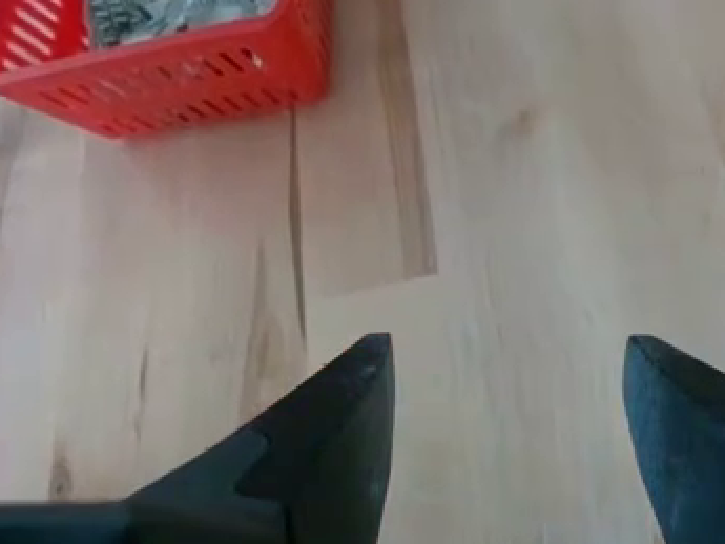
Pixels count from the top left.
- camera range to the point at column 648, row 276: 18 centimeters
- estimated depth of the point at column 295, row 368: 21 centimeters
- depth of the point at column 400, row 246: 21 centimeters
- depth of the point at column 83, row 246: 26 centimeters
- straight-line distance the point at column 400, row 246 to the point at column 415, row 43: 8 centimeters
- the point at column 225, row 305 z-depth: 23 centimeters
- the point at column 110, row 475 depth estimate: 22 centimeters
